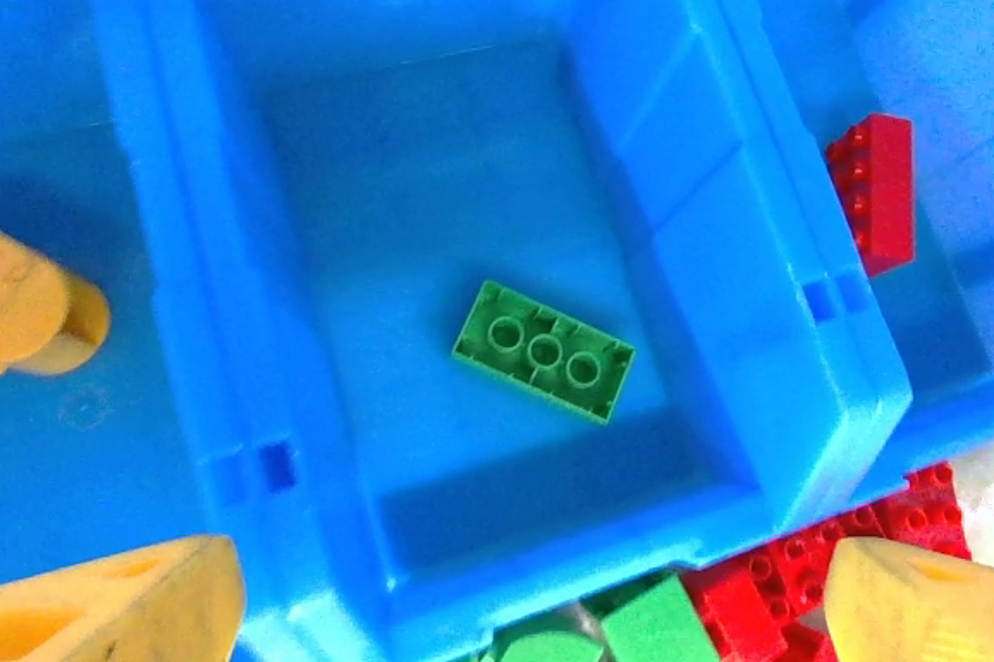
[request] A person facing toward the camera: which side of the green brick at pixel x=515, y=336 is the small yellow lego at pixel x=40, y=318 on for them, right or left?
[reply] Right
[request] If the green brick at pixel x=515, y=336 were moved slightly leftward in the frame, would it get farther from the small yellow lego at pixel x=40, y=318 in the image?
[reply] No
